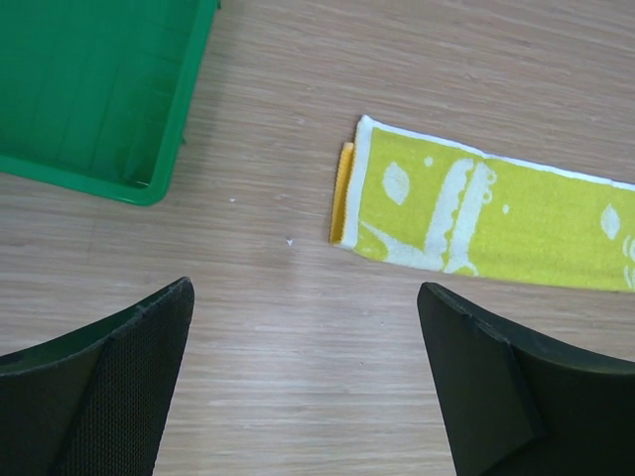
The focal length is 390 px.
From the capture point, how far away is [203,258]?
1.118 ft

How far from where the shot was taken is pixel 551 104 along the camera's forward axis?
42.1cm

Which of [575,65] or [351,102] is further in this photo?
[575,65]

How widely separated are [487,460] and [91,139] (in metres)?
0.354

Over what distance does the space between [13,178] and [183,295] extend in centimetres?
27.5

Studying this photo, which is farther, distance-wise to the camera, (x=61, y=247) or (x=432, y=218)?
(x=432, y=218)

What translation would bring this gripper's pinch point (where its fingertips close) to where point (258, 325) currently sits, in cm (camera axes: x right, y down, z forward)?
(-5.0, 5.9, 20.0)

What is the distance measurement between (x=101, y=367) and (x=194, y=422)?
0.963ft

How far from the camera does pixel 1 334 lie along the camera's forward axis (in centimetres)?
30.6

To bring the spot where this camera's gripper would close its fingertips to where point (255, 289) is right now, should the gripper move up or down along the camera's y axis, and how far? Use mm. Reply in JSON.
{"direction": "down", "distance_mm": 26}

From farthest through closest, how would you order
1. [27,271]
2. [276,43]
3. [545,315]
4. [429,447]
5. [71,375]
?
[545,315] → [429,447] → [276,43] → [27,271] → [71,375]

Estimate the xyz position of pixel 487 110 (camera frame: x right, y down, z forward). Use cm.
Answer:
(17.7, -13.6, 40.4)

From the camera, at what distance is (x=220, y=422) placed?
1.118 ft

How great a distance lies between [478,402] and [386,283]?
282 mm

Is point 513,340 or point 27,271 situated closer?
point 513,340

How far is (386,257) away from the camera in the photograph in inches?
14.48

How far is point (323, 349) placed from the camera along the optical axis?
0.362m

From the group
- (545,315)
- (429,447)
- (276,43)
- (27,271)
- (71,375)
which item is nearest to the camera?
(71,375)

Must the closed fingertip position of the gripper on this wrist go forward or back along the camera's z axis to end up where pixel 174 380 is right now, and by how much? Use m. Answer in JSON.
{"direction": "back", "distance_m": 0.024}

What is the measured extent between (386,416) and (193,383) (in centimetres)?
18.3

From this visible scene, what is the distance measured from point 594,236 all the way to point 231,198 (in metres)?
0.391

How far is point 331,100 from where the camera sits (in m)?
0.369

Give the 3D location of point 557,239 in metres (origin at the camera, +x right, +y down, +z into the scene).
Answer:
(0.256, -0.001, 0.414)

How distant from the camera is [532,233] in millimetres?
407

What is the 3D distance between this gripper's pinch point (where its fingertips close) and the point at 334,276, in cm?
21.8

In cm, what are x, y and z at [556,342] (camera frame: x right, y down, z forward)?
(5.3, 2.3, 8.5)

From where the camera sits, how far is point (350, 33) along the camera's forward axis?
0.374 meters
